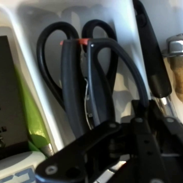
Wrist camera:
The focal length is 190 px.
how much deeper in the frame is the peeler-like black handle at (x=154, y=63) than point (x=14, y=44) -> My estimate is 3 centimetres.
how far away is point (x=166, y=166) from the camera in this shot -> 8 centimetres from the camera.
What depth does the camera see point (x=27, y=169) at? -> It's about 18 centimetres away.
